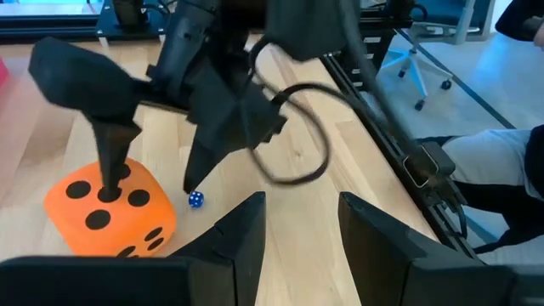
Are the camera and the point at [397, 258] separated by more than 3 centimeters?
Yes.
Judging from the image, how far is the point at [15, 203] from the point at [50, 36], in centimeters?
33.7
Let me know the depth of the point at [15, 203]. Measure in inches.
11.7
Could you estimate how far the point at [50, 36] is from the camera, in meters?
0.478
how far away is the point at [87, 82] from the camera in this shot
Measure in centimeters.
15.9
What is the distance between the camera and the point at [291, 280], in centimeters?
27.5
